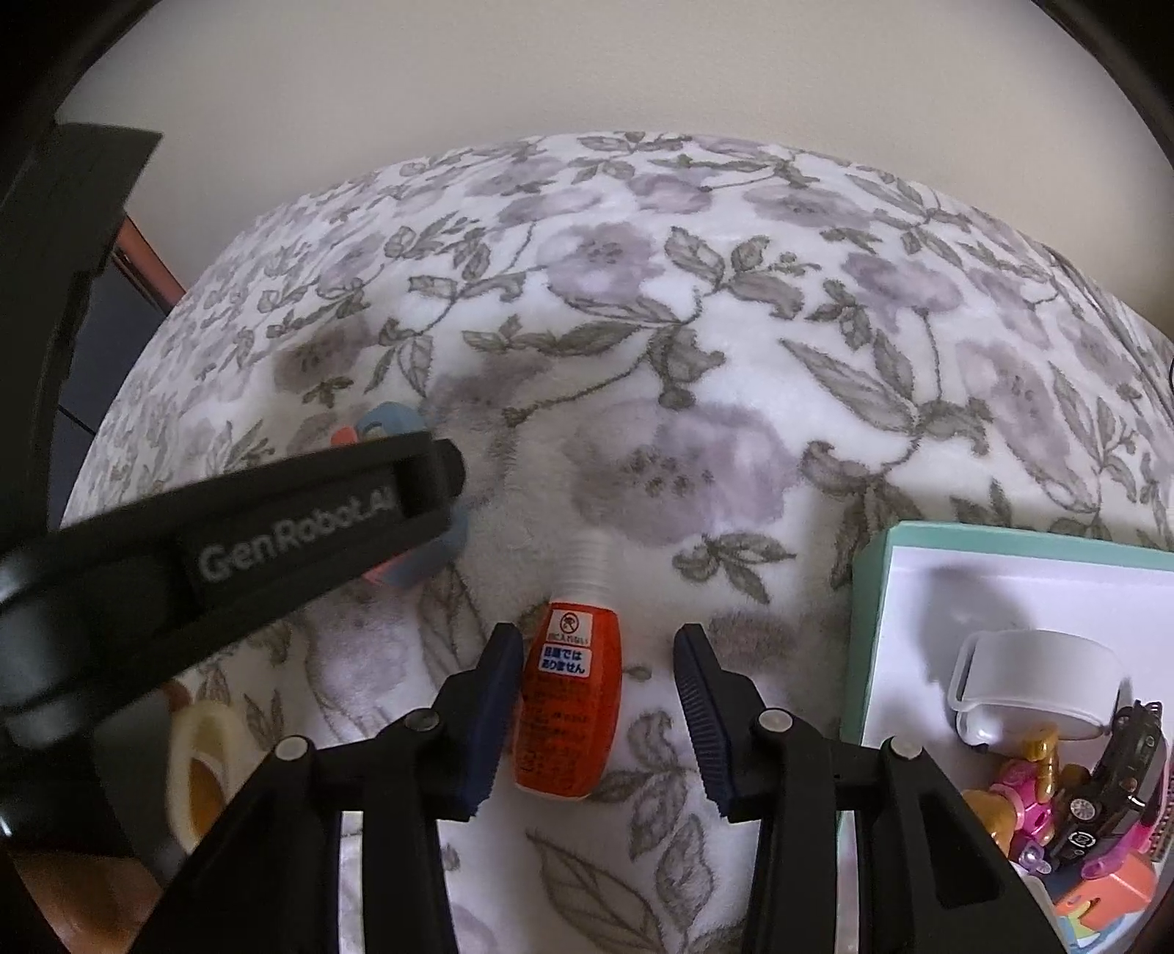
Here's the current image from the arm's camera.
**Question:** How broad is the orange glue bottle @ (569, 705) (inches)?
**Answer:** 1.0 in

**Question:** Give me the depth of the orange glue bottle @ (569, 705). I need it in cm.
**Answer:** 10.2 cm

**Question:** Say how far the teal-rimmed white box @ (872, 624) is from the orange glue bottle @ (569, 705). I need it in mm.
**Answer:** 76 mm

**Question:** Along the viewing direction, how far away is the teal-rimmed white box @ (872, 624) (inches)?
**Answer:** 3.6 in

